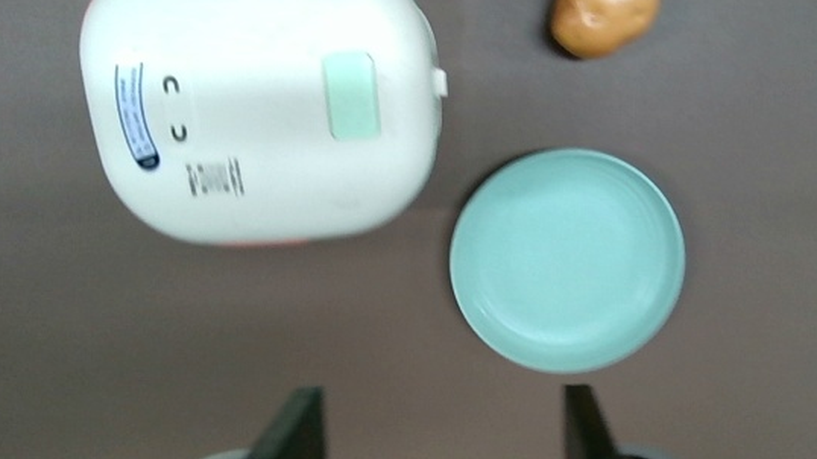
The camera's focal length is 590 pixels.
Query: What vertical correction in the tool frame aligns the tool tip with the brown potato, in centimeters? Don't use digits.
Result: up by sixteen centimetres
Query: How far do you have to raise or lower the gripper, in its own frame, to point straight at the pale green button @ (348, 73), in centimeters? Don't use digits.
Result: up by ten centimetres
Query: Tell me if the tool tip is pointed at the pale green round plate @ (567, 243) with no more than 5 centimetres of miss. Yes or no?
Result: no
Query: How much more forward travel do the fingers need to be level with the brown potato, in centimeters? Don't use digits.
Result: twenty-nine centimetres
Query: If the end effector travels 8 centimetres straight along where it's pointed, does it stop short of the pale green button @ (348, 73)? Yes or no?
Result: yes
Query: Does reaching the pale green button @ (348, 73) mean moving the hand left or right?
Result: left
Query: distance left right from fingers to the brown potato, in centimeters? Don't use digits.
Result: right by ten centimetres
